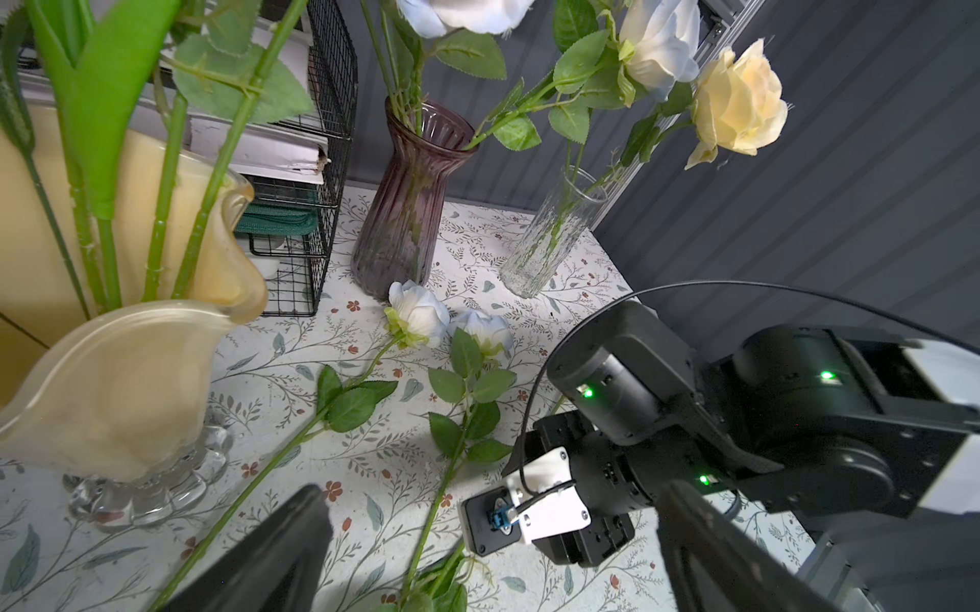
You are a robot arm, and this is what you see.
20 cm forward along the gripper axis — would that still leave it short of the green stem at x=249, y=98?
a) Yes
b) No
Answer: b
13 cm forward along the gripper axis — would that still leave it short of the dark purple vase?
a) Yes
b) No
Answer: a
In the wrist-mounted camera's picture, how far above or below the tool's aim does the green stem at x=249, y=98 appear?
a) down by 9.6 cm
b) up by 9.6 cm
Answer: b
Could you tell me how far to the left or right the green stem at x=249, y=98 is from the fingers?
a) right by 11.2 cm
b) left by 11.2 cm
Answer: b
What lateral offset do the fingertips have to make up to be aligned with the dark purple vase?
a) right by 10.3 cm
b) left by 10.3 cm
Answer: b
